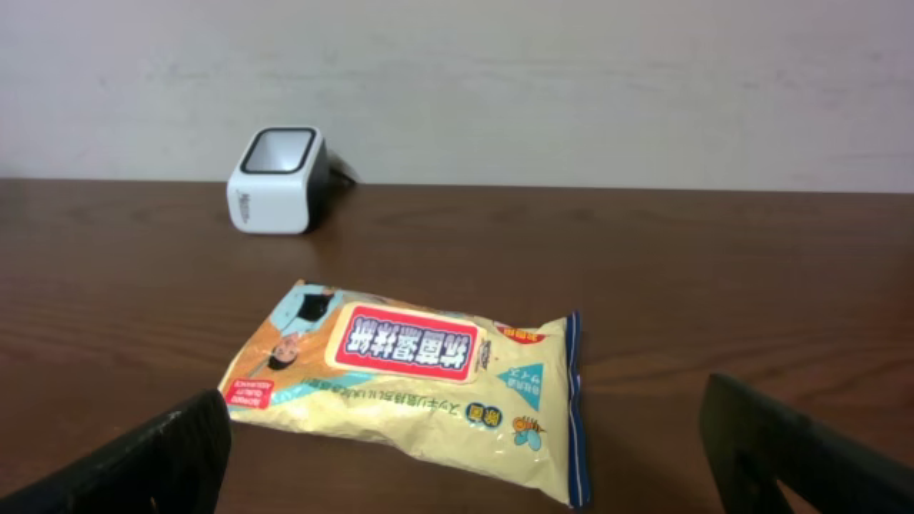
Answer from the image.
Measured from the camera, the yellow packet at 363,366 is eleven inches away.
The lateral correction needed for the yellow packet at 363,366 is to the left.
